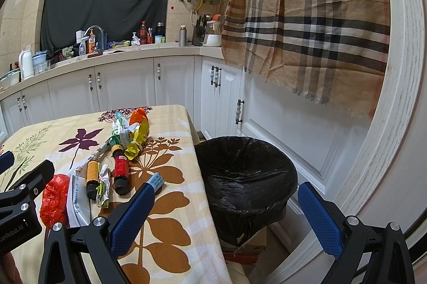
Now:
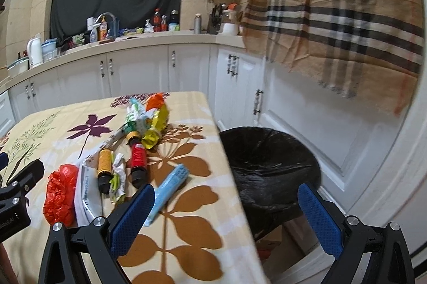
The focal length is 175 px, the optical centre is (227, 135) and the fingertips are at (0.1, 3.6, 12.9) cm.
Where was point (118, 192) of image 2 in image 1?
[103, 197]
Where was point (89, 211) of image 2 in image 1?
[79, 214]
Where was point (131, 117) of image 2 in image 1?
[115, 131]
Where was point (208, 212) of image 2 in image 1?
[180, 214]
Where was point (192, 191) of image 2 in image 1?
[166, 196]
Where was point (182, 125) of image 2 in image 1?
[161, 138]
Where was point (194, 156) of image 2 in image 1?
[170, 165]
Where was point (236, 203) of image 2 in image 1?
[205, 207]
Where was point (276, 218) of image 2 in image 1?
[252, 222]
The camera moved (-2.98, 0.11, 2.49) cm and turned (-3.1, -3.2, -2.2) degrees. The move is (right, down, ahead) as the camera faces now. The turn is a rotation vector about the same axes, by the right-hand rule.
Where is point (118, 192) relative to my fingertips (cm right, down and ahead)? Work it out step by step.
Same point in image 1: (103, 197)
Lens distortion: too large to triangulate
Depth by eye ≈ 15.2 cm
Right of the camera ≈ -11.6 cm
Down from the camera ≈ 6.1 cm
From the fingertips = (right, down, depth) - fingertips = (-11.6, 6.1, 15.2) - (0.1, 3.6, 12.9) = (-11.7, 2.5, 2.3) cm
Between the fingers? no
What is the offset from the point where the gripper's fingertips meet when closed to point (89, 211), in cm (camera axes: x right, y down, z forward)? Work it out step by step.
Same point in image 1: (79, 214)
Lens distortion: too large to triangulate
Depth by eye ≈ 12.2 cm
Right of the camera ≈ -14.0 cm
Down from the camera ≈ 7.8 cm
From the fingertips = (right, down, depth) - fingertips = (-14.0, 7.8, 12.2) - (0.1, 3.6, 12.9) = (-14.1, 4.2, -0.7) cm
Between the fingers? no
